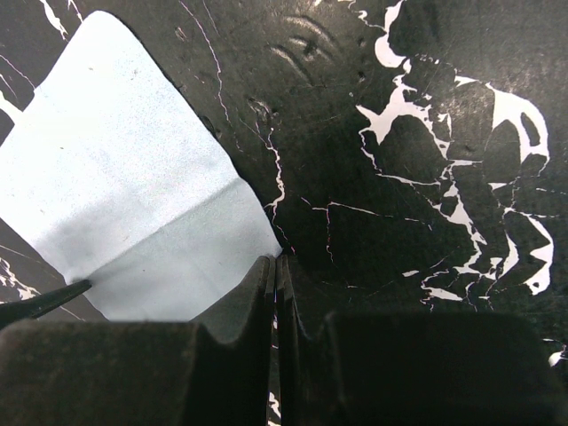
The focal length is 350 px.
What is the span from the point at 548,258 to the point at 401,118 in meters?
0.07

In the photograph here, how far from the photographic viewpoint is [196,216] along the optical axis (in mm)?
154

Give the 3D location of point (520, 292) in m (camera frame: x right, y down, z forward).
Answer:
(0.090, 0.029, 0.131)

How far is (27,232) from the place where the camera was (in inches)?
7.52

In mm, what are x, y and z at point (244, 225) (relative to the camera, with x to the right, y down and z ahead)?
(-17, 4, 151)

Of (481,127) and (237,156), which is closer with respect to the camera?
(481,127)

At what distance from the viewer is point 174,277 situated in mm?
179

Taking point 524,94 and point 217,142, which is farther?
point 217,142

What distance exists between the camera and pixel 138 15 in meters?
0.12

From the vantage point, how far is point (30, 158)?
163mm

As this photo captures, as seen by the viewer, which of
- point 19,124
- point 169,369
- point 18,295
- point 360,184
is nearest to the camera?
point 169,369

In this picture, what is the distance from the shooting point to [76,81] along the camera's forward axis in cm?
13.6

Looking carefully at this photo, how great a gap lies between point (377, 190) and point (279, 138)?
40 mm

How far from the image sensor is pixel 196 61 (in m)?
0.12

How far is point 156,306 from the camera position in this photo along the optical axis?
0.642 ft

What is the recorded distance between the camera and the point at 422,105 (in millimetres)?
108

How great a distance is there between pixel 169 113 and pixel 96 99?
0.106 ft

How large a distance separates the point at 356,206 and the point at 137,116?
9.2cm

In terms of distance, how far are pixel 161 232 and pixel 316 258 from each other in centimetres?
7.4

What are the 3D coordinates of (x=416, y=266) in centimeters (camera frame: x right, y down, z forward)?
(5.2, 2.0, 13.8)

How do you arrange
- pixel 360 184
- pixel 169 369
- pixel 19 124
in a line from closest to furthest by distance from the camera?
1. pixel 169 369
2. pixel 360 184
3. pixel 19 124

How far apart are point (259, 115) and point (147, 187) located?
6.4 cm

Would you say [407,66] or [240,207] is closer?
[407,66]
